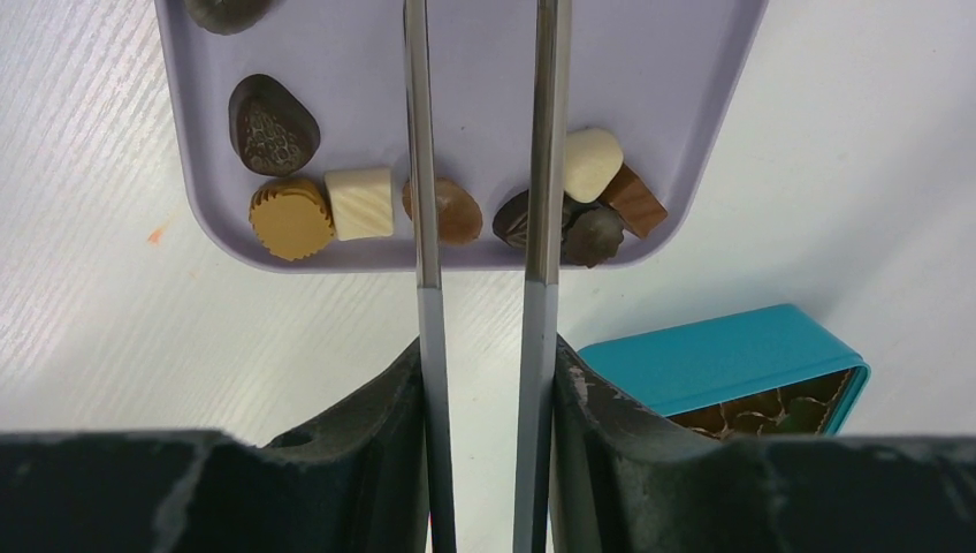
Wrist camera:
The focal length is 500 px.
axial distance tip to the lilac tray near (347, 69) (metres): 0.094
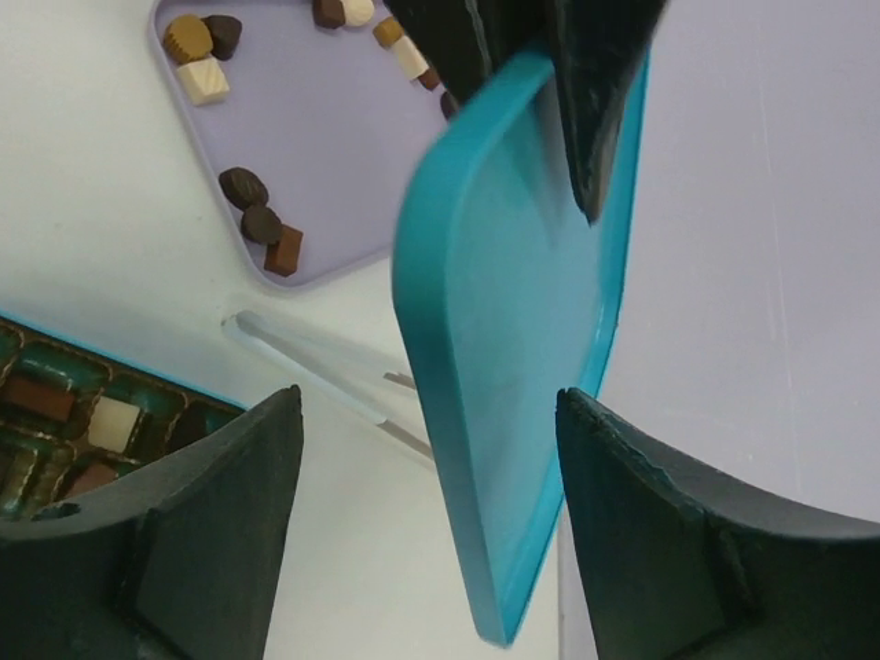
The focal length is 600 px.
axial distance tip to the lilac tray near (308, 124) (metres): 0.352
